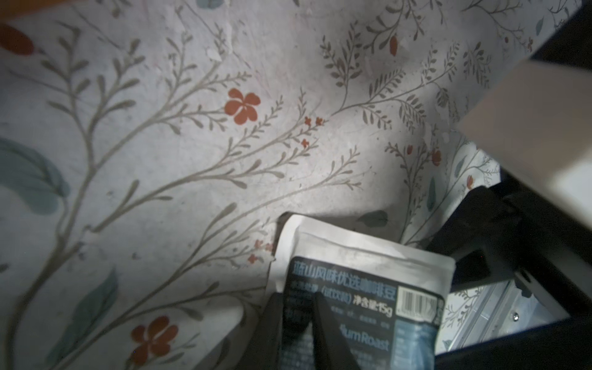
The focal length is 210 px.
Are you pointing at the grey-blue pouch near 368,288 closely enough that the miss is under 1.4 cm? (Y/N) N
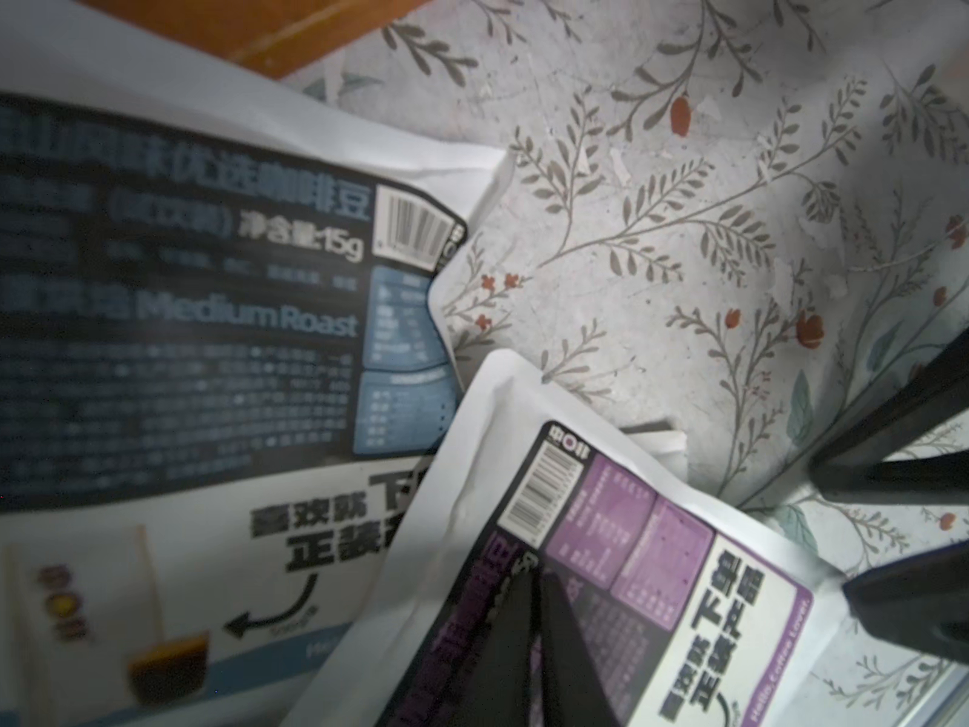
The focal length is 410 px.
Are you pointing at the purple pouch near 676,566 closely enough that the miss is under 2 cm? (Y/N) N
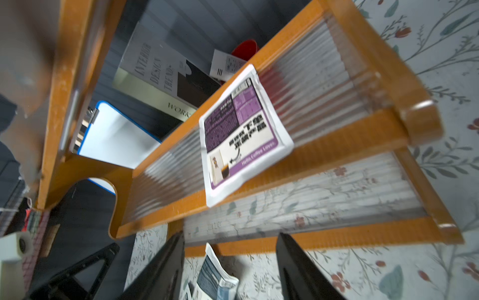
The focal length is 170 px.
Are you pointing at the purple pouch near 241,135 closely enough that the miss is under 1 cm? (Y/N) N
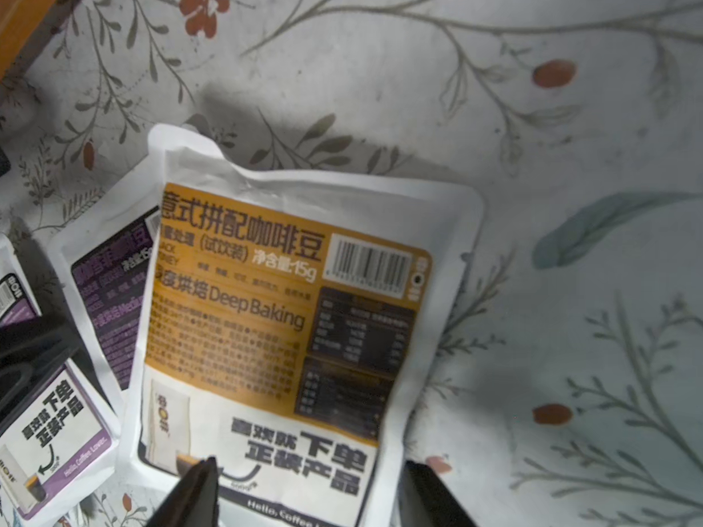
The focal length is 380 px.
Are you pointing at the yellow-orange pouch near 285,333 closely enough that the miss is under 4 cm? (Y/N) Y
